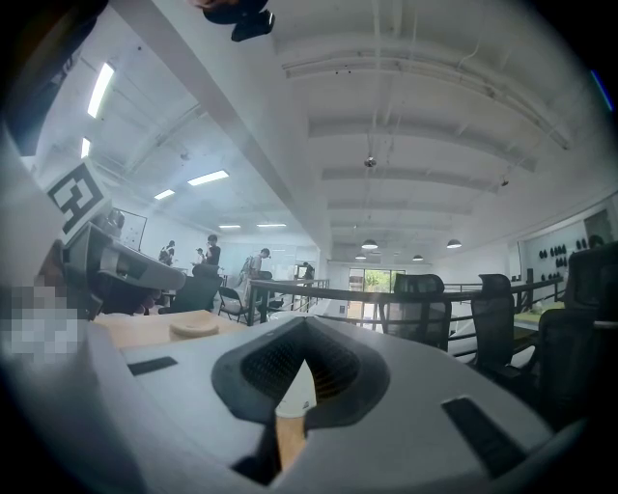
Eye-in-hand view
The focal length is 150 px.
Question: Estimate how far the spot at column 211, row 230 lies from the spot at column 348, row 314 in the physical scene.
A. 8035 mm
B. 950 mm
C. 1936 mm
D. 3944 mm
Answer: A

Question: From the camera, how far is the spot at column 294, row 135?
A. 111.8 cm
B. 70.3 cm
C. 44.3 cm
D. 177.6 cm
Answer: D

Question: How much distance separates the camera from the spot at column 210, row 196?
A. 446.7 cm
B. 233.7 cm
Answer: A

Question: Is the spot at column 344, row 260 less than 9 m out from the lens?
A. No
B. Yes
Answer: B

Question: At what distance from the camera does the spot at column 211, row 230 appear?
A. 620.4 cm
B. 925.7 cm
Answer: A

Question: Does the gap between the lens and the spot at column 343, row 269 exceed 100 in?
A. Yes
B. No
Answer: A

